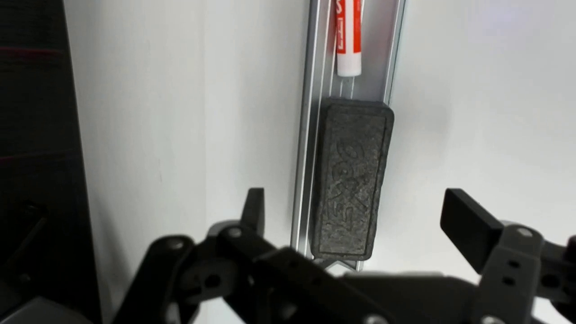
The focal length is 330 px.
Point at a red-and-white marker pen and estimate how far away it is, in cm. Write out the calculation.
Position in the image: (353, 56)
Edge pixels: (336, 38), (361, 38)
Size in pixels = 361 - 336 = 25 px
Real size ~ 1.9 cm
Depth = focal length * real size / size in pixels = 330 * 1.9 / 25 = 25.1 cm
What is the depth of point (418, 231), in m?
0.283
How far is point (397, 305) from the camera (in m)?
0.085
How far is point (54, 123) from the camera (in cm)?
102.9
